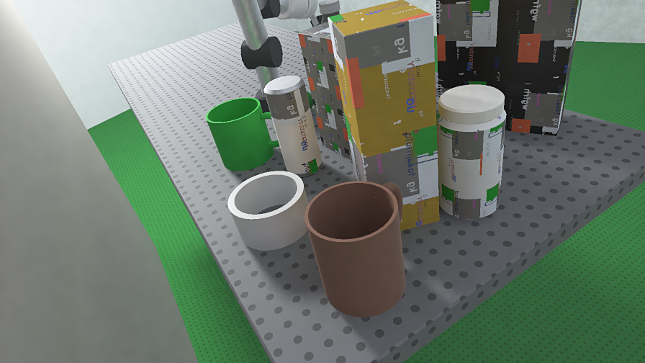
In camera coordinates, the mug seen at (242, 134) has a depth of 23.0 in.
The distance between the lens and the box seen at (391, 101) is 14.1 in.
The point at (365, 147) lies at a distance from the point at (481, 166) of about 4.6 in.
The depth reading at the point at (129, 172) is 92.4 in.
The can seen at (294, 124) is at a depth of 20.4 in.
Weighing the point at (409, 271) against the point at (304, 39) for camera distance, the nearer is the point at (409, 271).
